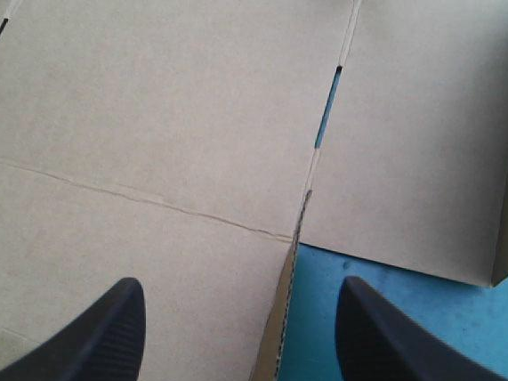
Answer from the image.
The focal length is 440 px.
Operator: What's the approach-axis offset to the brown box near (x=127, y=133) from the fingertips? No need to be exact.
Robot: The along-axis distance from the fingertips to the brown box near (x=127, y=133) works out to 0.20 meters.
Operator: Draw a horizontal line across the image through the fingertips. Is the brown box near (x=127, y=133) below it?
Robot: No.
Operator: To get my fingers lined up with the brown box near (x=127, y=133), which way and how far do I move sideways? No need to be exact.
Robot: In the left-right direction, the brown box near (x=127, y=133) is displaced from the claw by 0.08 meters left.
